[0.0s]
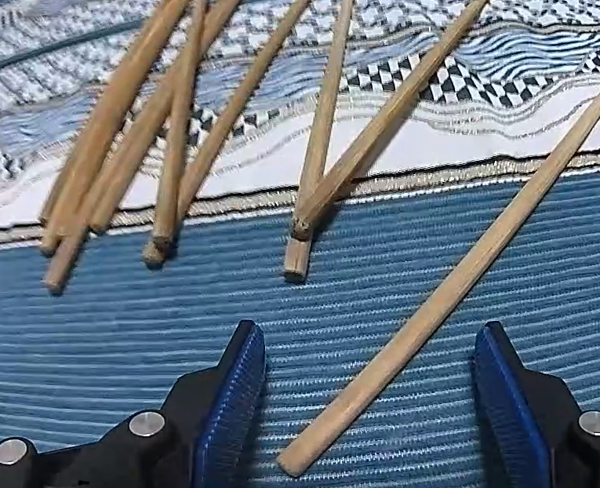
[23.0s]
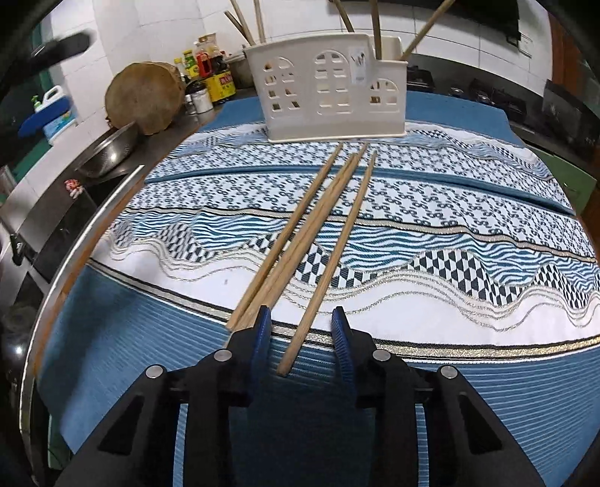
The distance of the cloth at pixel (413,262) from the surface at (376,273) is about 2.9 cm.
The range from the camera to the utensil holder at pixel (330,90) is 23.1 cm.
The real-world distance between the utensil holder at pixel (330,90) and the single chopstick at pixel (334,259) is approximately 20.7 cm.
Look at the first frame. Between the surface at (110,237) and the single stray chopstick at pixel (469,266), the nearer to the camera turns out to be the single stray chopstick at pixel (469,266).
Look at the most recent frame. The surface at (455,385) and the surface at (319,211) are 15.7 cm apart.
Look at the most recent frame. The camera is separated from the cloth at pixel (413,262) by 15.0 cm.
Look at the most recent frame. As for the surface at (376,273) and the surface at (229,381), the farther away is the surface at (376,273).
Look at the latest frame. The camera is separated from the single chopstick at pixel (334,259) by 16.2 cm.
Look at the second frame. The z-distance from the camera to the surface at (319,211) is 18.7 cm.
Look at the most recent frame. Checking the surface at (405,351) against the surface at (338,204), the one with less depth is the surface at (405,351).
